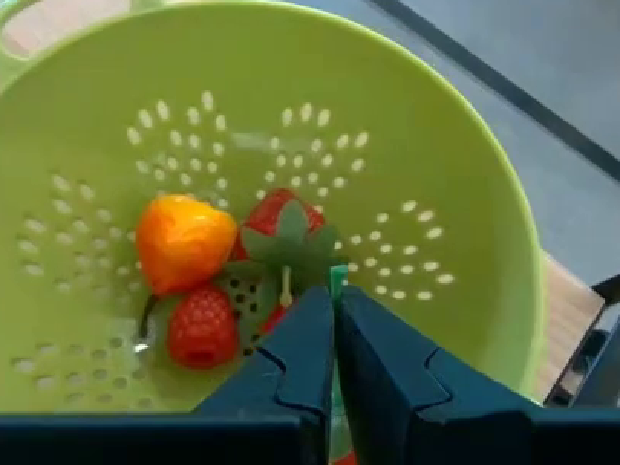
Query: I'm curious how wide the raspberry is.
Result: 20mm
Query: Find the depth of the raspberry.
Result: 153mm
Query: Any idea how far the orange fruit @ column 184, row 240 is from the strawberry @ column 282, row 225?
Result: 32mm
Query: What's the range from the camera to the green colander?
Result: 153mm
